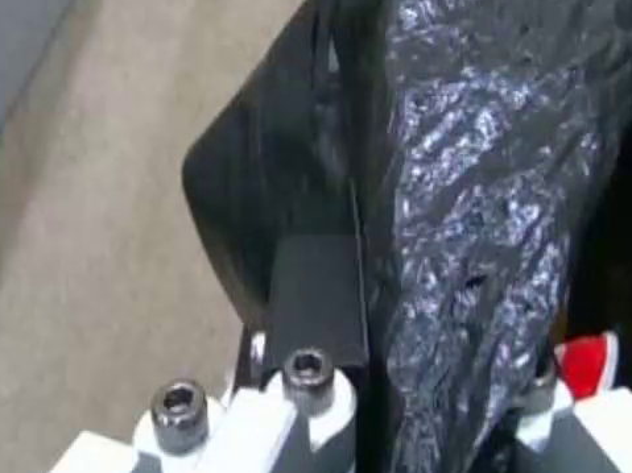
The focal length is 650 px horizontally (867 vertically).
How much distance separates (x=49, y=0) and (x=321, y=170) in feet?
2.024

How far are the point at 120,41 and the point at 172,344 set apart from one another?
0.281 m

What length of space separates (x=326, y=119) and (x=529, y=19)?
43 mm

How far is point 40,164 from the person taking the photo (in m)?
0.615

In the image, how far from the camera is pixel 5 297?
21.94 inches

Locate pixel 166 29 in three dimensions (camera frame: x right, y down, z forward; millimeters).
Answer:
(-158, -165, 684)

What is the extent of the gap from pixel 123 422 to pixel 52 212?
0.176 m

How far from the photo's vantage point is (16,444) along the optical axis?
50.1 centimetres

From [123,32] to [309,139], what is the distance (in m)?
0.601

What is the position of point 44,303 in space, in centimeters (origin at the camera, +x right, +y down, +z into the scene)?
(-23.0, 4.2, 55.3)

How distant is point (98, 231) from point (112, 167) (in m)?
0.054

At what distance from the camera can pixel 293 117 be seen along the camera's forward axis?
14.2 centimetres

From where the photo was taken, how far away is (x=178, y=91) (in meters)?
0.646

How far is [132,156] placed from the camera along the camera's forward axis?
615 mm

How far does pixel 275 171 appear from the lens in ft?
0.481

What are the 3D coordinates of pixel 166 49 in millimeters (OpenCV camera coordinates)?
(-155, -147, 673)

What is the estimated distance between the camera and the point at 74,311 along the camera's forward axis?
548 millimetres

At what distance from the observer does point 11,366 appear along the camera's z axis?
0.530m
